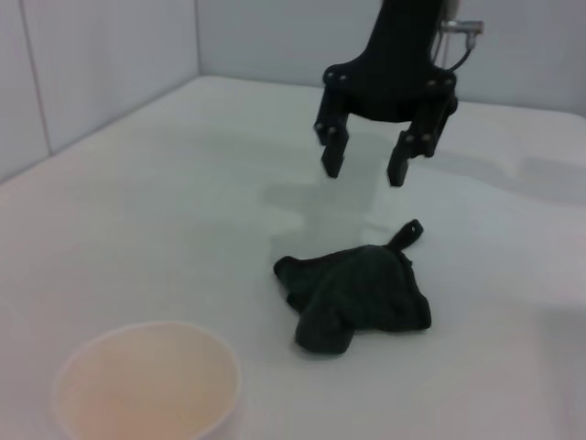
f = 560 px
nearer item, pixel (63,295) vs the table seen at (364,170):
pixel (63,295)
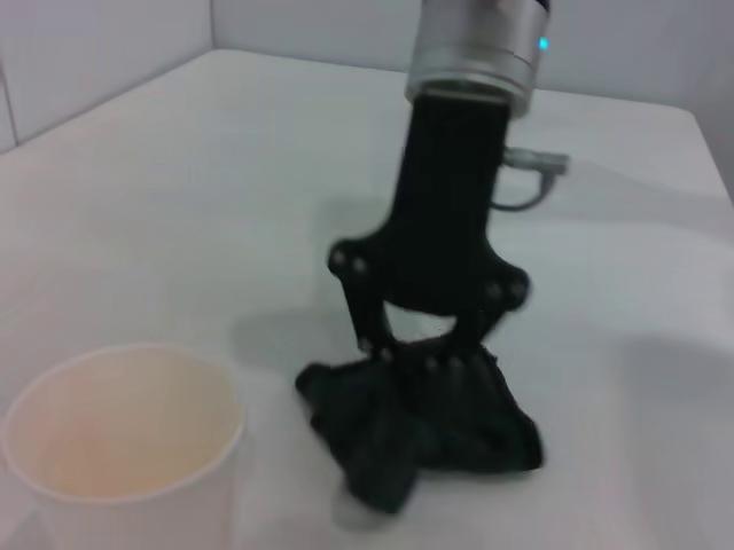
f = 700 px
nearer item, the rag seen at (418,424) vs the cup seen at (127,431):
the cup
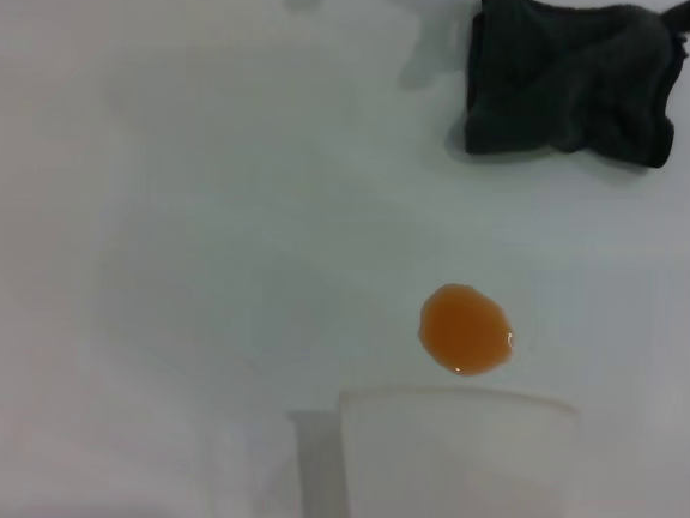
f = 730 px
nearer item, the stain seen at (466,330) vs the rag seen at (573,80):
the stain
